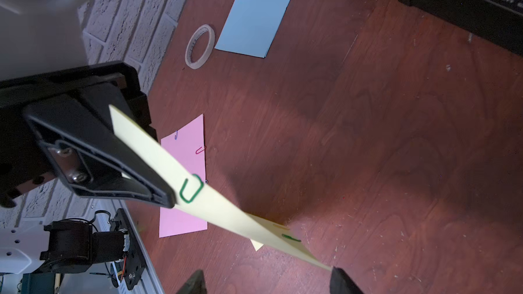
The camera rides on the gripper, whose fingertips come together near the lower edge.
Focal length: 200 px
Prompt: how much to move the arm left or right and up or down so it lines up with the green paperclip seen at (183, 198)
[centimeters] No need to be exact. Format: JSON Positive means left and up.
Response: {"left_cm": 6, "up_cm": 2}

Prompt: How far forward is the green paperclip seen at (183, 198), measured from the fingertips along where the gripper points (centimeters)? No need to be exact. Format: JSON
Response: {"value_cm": 4}

